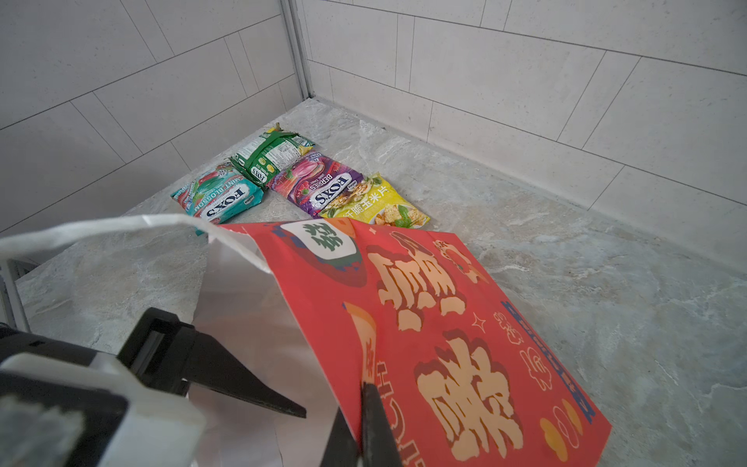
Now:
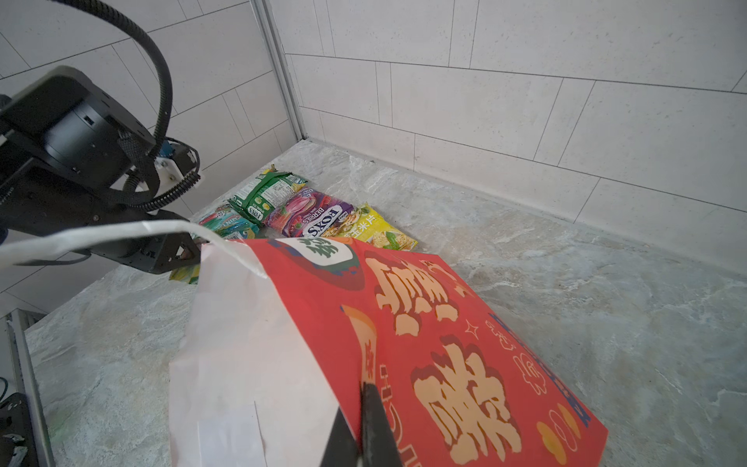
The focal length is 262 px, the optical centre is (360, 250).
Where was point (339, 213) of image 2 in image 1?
[348, 181]
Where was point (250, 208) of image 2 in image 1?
[253, 169]
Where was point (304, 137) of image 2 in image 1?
[310, 95]
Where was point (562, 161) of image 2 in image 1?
[588, 144]
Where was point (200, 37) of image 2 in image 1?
out of view
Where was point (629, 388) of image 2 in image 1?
[628, 376]
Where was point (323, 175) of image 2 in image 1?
[331, 139]
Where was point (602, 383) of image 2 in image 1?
[602, 369]
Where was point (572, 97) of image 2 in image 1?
[612, 74]
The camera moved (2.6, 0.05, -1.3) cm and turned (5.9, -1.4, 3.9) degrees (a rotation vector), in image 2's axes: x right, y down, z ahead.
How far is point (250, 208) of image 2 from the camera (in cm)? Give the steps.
Same point in image 1: (253, 169)
Lens distortion: small
With the camera's turn undone = (253, 169) rotated by (-5.9, 1.4, -3.9) degrees = (259, 205)
Disparity in x = 259 - 250 = 9 px, too small to triangulate
Depth ~ 59.1 cm
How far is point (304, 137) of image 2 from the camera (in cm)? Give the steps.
Same point in image 1: (310, 95)
Lens distortion: small, but non-square pixels can throw off triangulation
Depth ~ 85.8 cm
